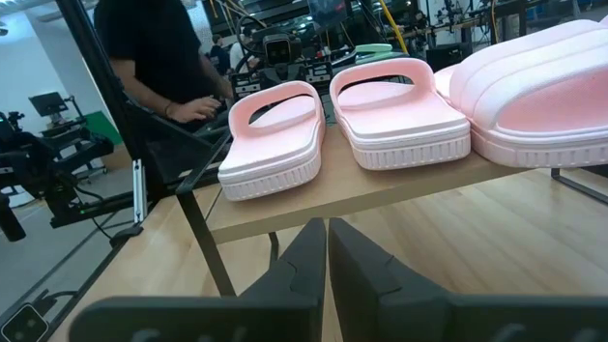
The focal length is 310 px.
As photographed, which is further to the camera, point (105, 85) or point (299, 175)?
point (105, 85)

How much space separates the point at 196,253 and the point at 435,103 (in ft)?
1.321

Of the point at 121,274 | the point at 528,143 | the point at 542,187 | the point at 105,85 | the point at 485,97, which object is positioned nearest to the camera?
the point at 528,143

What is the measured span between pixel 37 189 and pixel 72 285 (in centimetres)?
39.3

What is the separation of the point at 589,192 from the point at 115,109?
2.758 ft

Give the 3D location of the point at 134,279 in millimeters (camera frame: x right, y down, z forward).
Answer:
(-254, 163, 463)

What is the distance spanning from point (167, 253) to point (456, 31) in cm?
542.8

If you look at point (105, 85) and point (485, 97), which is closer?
point (485, 97)

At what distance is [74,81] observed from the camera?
478.7cm

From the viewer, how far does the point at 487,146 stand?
7.59 inches

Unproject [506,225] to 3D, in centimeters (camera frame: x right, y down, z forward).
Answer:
(23.3, 6.3, 36.0)

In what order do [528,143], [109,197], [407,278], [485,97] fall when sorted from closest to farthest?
[407,278] < [528,143] < [485,97] < [109,197]

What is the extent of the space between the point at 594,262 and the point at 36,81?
610.5 cm

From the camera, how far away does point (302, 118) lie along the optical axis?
326 mm

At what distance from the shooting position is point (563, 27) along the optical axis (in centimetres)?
21.4

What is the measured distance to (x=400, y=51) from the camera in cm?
103.6

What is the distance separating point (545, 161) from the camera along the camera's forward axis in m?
0.161

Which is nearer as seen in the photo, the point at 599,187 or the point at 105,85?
the point at 599,187

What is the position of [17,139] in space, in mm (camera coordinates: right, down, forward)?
(-620, -68, 669)

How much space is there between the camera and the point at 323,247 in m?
0.080

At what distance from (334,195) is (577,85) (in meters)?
0.149

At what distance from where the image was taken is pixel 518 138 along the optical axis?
0.169 meters

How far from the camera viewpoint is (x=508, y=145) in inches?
6.90
